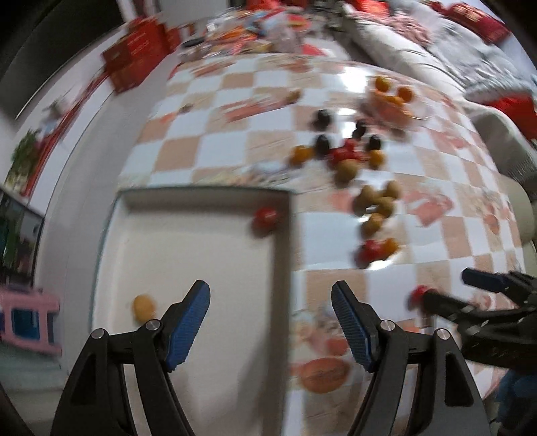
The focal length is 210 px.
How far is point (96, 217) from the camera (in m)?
0.86
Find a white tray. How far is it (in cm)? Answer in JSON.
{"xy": [166, 238], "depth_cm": 21.3}
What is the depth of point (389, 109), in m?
0.24
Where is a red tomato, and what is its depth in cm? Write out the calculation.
Pixel: (267, 217)
Endpoints: (254, 216), (277, 222)
Size in pixels = √((277 − 254)² + (222 − 216)²) = 24 px
Physical size ≈ 2.4 cm
Depth = focal length × physical size ÷ size in pixels = 210 × 2.4 ÷ 24 = 21.0 cm
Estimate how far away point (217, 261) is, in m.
0.20
